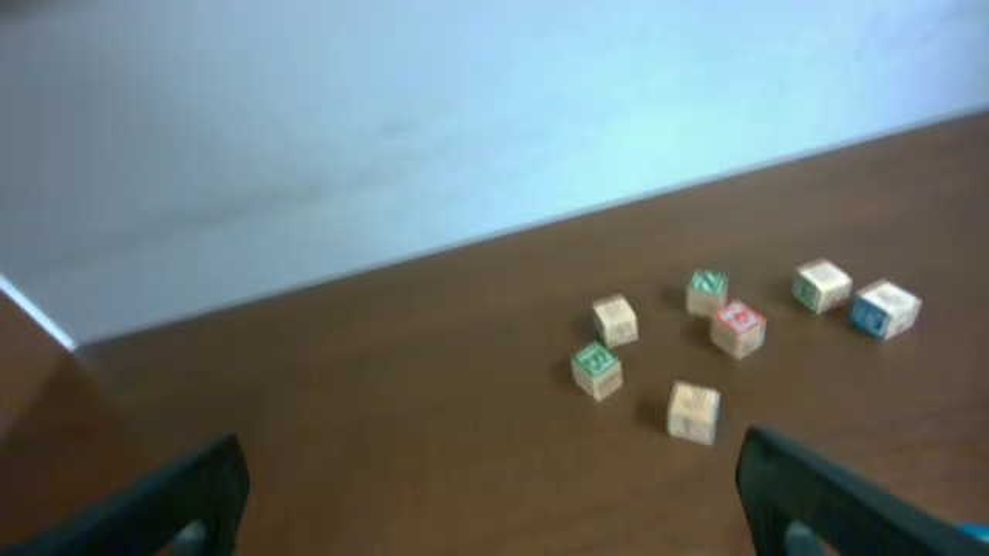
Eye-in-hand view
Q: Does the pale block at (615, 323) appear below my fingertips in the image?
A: no
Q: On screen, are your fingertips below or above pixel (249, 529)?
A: above
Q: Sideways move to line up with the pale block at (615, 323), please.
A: right: 4.3 in
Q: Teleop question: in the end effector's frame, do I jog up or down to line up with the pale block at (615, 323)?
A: down
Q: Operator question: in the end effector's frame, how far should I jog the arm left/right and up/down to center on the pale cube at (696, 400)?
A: right: 5.9 in, then down: 6.9 in
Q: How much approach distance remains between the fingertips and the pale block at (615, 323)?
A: around 12.6 in
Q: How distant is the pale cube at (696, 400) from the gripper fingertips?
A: around 12.7 in
